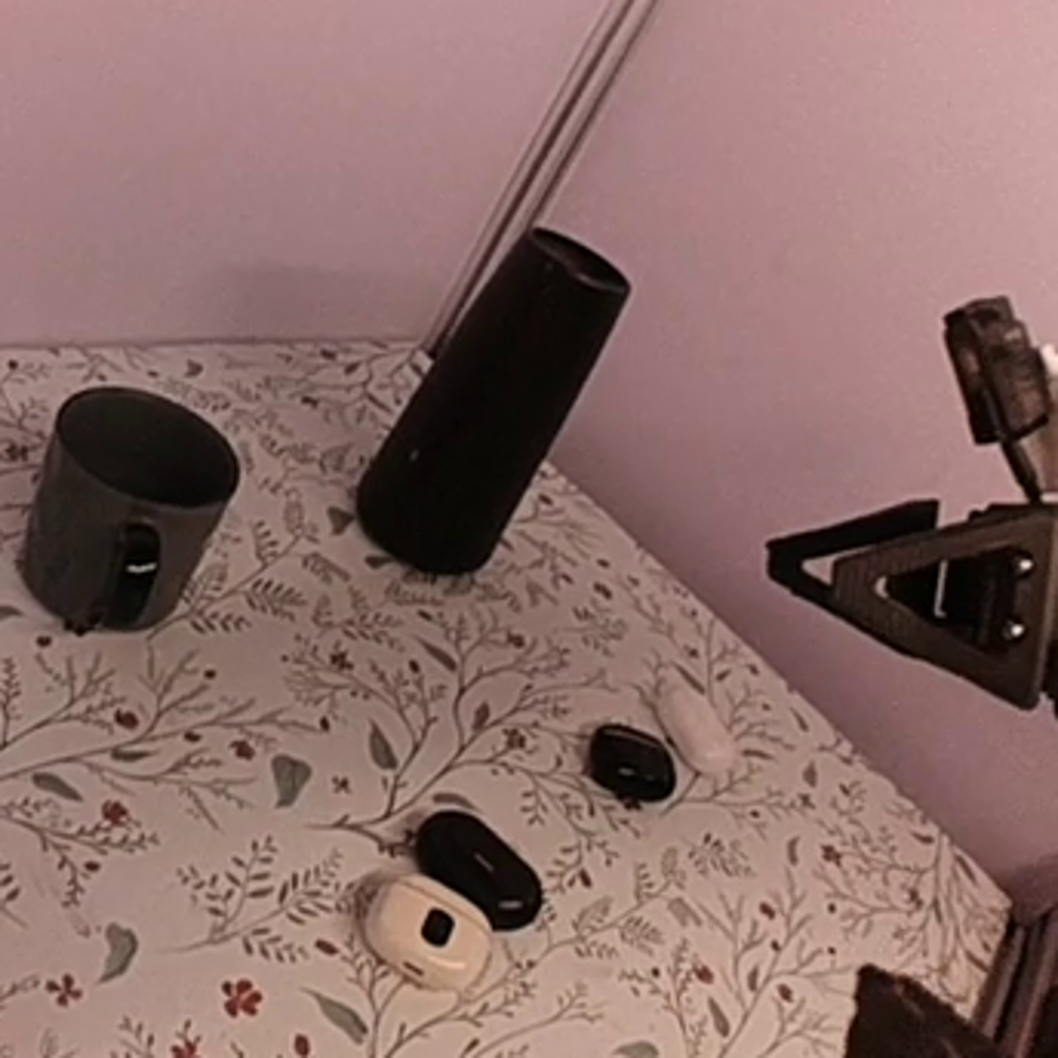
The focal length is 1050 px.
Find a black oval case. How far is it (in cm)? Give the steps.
Location: (462, 853)
Edge pixels: (423, 822), (538, 915)
Apparent span = √((538 - 423)² + (915 - 822)²) = 148 px
Actual span ≈ 6.7 cm
Distance = focal length · actual span / apparent span = 1050 · 6.7 / 148 = 47.5 cm
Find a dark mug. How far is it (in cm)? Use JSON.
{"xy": [115, 558], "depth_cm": 43.2}
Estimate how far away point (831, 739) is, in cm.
73.3
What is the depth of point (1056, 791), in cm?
68.2
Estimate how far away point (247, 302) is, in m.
0.774
